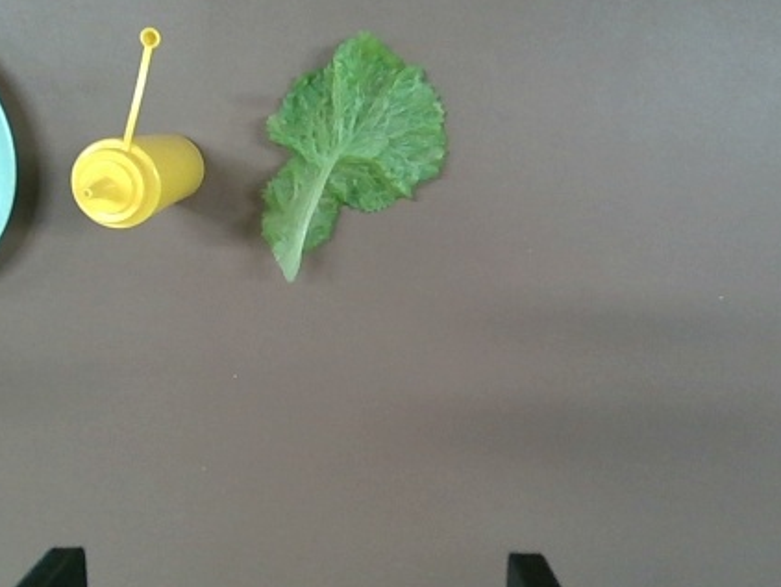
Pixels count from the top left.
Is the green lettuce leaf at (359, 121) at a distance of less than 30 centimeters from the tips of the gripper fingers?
No.

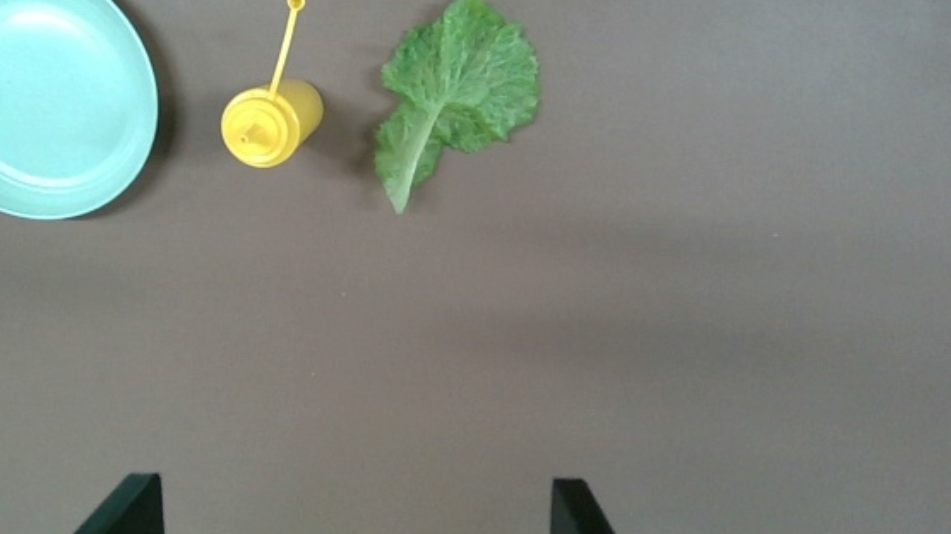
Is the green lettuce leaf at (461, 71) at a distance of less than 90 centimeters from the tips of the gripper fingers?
Yes.

